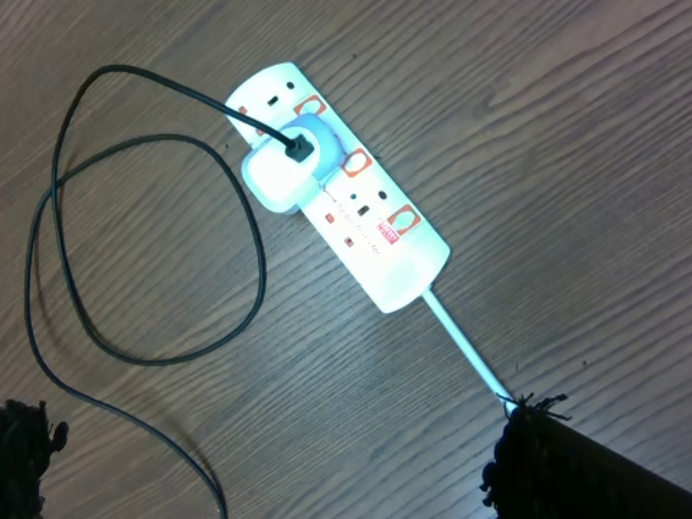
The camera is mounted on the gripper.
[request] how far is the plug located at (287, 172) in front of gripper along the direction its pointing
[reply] Close to 240 mm.
